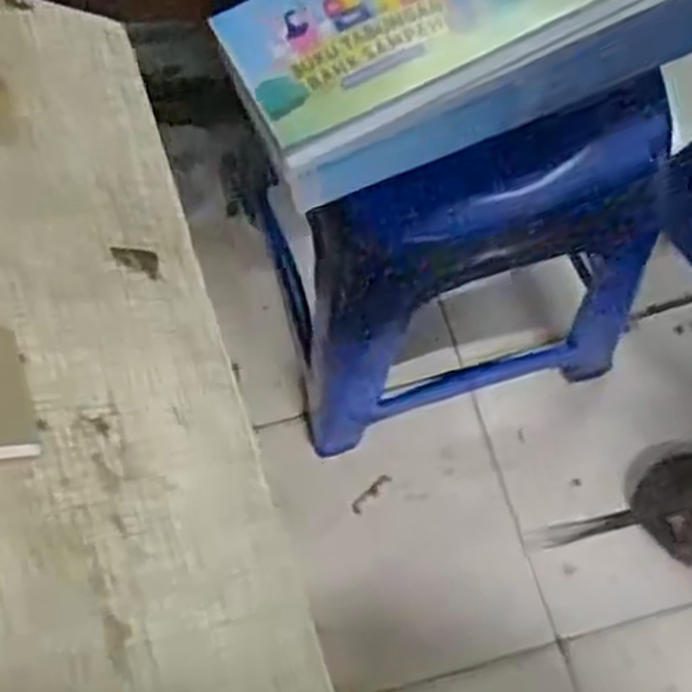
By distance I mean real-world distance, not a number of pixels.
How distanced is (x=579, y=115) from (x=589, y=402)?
1.632ft

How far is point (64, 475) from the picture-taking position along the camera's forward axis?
306 mm

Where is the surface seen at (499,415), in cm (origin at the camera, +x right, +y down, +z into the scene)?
(16.5, 7.4, 108.6)

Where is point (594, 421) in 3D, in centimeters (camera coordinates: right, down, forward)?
(26.9, 8.2, 110.1)

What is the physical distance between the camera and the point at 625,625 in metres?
1.037

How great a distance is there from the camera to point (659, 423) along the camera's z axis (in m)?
1.100

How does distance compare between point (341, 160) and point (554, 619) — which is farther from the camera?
point (554, 619)

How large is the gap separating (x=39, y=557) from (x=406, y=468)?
799mm

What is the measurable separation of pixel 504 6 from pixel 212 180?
57.7cm

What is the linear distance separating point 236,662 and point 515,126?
439mm

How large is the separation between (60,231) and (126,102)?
0.269ft

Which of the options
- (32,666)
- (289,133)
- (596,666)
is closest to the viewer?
(32,666)

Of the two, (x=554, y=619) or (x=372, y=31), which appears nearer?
(x=372, y=31)

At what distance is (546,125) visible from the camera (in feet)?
2.183

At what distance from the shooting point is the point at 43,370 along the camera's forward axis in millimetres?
316

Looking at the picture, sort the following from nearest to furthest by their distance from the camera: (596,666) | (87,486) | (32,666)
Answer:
1. (32,666)
2. (87,486)
3. (596,666)

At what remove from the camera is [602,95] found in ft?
2.180

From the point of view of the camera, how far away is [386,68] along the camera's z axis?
1.891 ft

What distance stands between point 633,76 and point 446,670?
63.5cm

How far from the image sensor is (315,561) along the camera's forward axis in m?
1.028

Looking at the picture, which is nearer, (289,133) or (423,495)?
(289,133)

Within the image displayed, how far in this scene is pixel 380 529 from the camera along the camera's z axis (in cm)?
105.1

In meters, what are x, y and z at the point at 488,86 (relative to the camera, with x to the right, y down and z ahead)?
(0.086, -0.160, 0.601)
